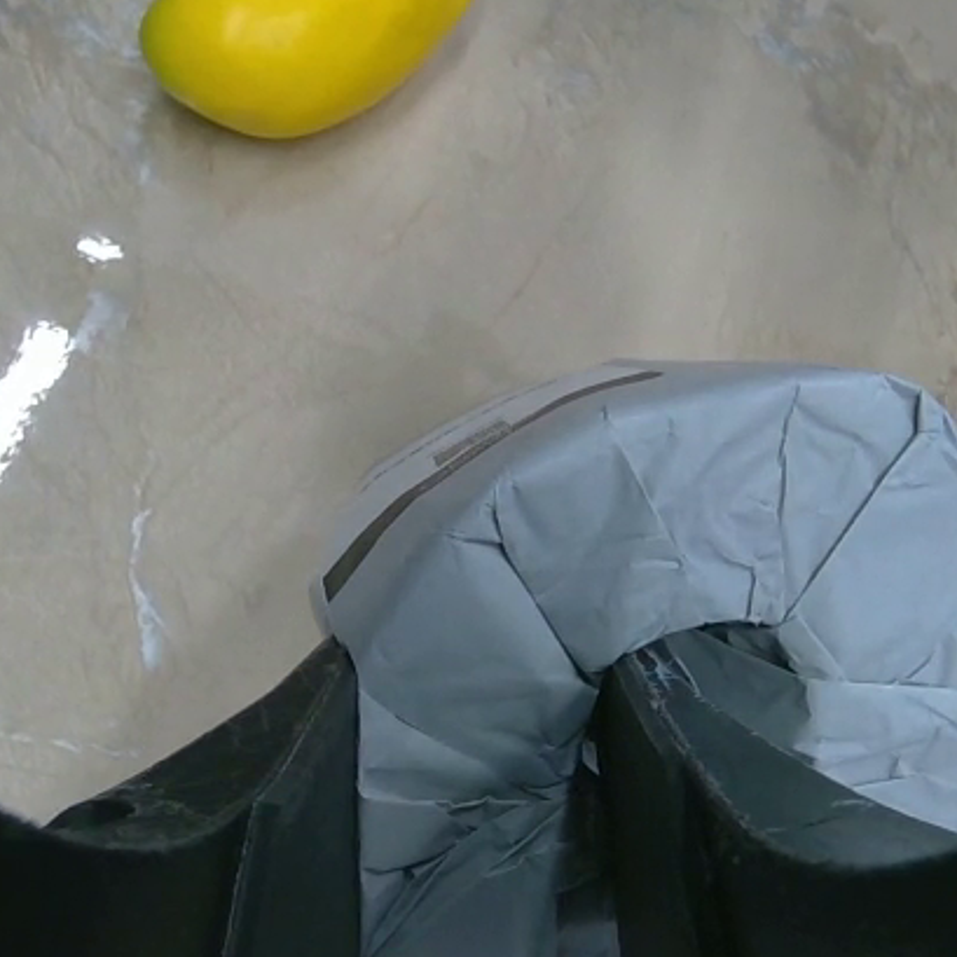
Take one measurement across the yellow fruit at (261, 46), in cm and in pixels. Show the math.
Actual size ≈ 9.1 cm
Endpoints: (143, 46), (436, 46)
Size in pixels = 436 − 143 = 293 px
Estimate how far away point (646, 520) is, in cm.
11.6
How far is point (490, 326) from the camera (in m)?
0.318
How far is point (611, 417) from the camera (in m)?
0.117
